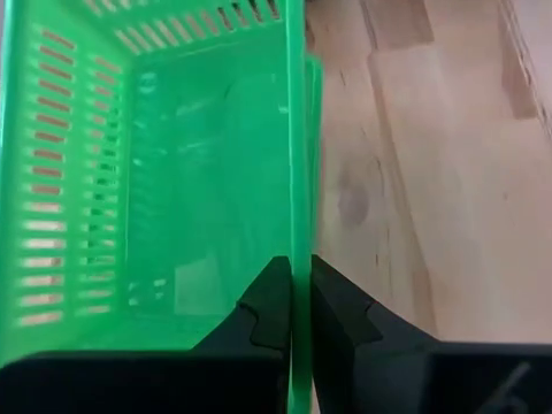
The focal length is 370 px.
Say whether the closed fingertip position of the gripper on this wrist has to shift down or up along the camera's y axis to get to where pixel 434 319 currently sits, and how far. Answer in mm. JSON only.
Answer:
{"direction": "down", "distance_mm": 39}

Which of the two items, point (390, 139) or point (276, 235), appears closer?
point (276, 235)

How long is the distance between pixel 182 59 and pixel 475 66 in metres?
0.182

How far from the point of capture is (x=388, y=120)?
237 millimetres

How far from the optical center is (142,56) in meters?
0.190

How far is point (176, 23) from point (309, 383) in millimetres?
166

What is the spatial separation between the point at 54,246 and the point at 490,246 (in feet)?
0.704

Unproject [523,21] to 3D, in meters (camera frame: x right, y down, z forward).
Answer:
(0.159, -0.119, 0.243)

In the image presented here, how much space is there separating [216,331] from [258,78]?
14.3 cm

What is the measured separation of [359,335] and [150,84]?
0.172 meters

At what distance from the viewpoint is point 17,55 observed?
0.139 m

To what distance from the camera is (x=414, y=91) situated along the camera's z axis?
24.0 cm

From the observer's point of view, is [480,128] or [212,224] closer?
[212,224]

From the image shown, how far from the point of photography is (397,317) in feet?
0.227

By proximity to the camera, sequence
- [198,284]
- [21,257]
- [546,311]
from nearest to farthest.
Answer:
[21,257], [198,284], [546,311]

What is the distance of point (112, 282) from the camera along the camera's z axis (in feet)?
0.566

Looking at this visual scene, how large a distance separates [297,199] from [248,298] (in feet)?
0.109

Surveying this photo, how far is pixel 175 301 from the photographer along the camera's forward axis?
17.2 centimetres

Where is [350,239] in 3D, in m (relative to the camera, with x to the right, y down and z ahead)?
(0.043, 0.019, 0.217)

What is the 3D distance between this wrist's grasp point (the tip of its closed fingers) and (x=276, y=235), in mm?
57

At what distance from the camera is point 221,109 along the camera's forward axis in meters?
0.181

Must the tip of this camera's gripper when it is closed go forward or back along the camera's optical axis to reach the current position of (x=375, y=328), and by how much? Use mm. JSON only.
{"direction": "back", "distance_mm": 45}

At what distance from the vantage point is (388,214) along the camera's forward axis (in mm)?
219

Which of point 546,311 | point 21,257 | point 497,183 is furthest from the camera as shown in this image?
point 497,183

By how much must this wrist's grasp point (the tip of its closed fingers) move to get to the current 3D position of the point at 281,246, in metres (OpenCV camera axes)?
(-0.004, -0.002, 0.054)

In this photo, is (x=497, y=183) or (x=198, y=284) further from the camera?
(x=497, y=183)

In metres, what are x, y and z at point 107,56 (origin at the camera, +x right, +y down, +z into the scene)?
(-0.083, -0.074, 0.180)
